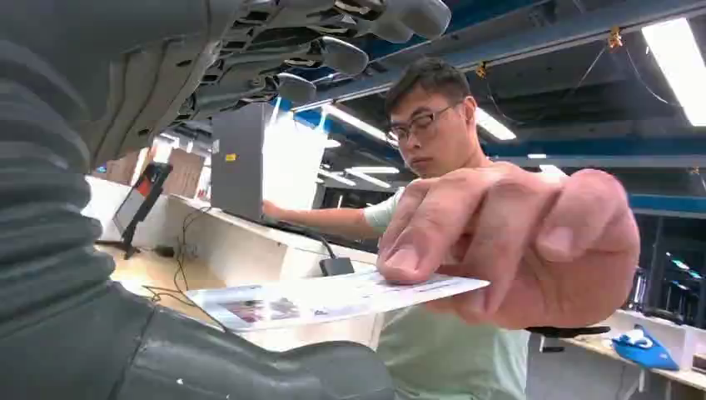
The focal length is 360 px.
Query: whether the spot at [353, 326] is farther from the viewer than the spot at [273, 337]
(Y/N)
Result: Y
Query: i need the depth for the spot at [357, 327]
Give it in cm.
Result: Approximately 58.8 centimetres
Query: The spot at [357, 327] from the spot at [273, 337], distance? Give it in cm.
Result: Approximately 14.5 centimetres
